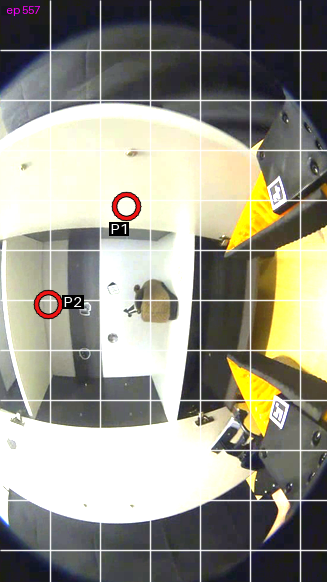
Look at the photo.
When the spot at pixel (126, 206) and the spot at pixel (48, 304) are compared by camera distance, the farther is the spot at pixel (48, 304).
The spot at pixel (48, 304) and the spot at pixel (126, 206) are 19.8 inches apart.
